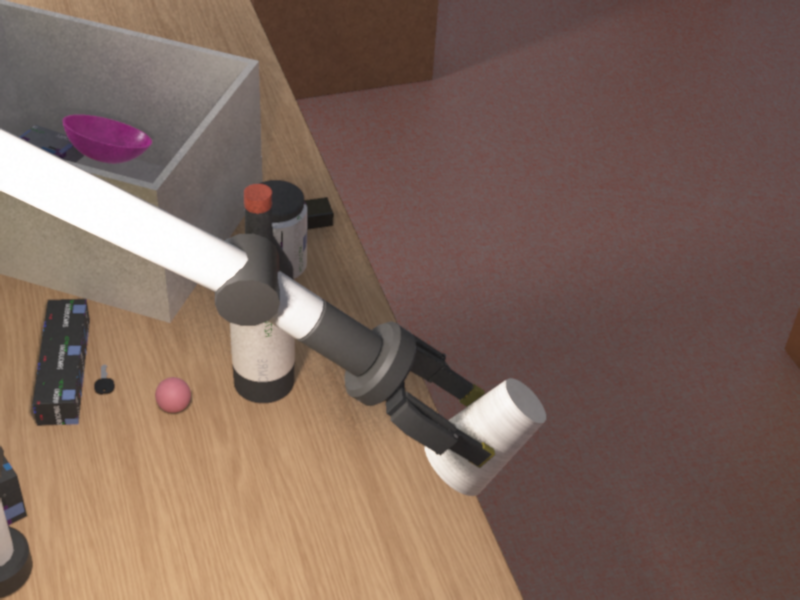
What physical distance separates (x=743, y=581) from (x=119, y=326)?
1.374 m

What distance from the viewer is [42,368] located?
1541 millimetres

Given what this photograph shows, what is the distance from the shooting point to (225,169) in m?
1.709

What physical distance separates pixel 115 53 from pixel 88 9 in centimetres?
47.1

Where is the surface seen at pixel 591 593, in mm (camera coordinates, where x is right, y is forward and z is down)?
(358, 2397, 549)

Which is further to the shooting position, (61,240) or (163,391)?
(61,240)

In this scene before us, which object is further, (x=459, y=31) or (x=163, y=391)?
(x=459, y=31)

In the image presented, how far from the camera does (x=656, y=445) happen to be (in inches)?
105.06

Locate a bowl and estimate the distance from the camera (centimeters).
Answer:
(105, 134), 177.5 centimeters

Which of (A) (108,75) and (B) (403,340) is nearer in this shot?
(B) (403,340)

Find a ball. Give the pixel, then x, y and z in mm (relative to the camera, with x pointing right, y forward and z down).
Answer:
[173, 394], at (-270, 1524, 112)

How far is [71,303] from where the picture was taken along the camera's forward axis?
1.624 metres

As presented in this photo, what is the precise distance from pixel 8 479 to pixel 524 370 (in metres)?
1.590

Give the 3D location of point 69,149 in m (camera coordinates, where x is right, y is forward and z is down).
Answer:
(-0.448, 1.735, -0.204)

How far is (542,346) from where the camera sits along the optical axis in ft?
9.392

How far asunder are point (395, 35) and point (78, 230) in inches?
78.69

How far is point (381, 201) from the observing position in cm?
320.5

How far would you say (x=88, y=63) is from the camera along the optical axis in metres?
1.812

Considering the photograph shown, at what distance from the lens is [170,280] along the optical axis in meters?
1.627
